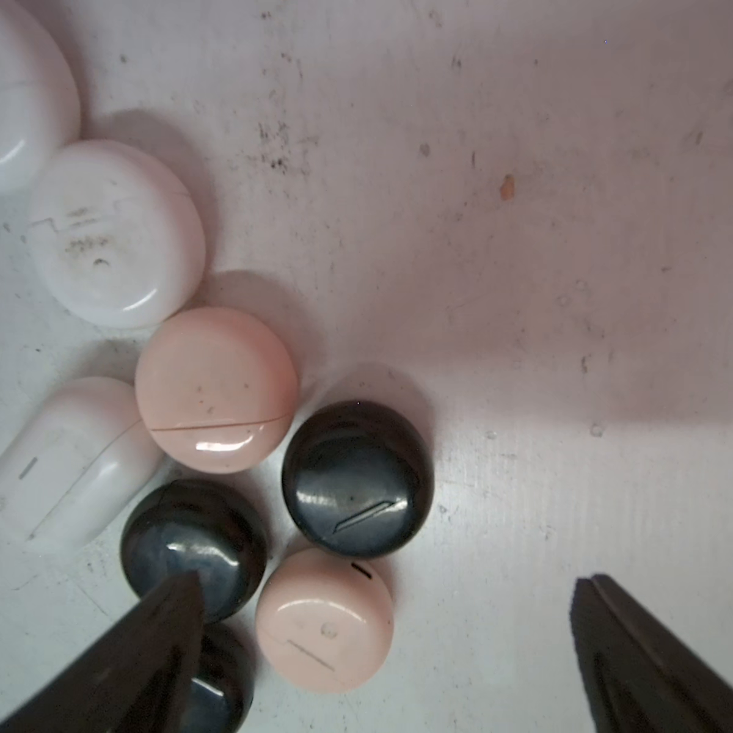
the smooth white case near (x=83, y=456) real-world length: 6.0 cm
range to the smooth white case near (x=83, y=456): 12.7 cm
